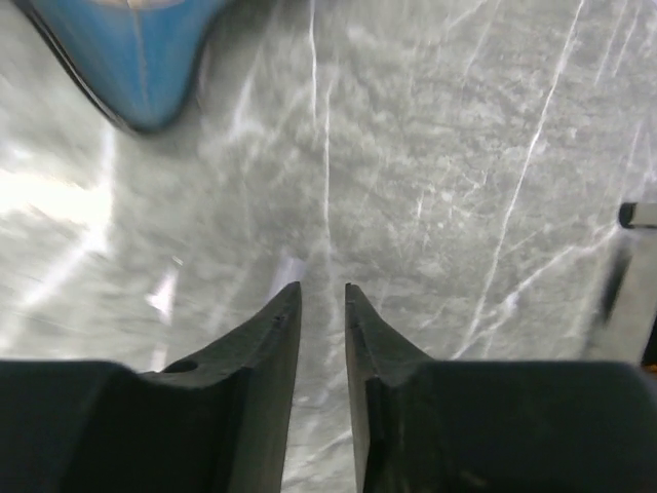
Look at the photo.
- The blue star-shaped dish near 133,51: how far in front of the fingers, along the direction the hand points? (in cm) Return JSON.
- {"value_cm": 7.6}
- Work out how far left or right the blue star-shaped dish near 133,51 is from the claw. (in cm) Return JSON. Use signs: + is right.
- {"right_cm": -7.5}
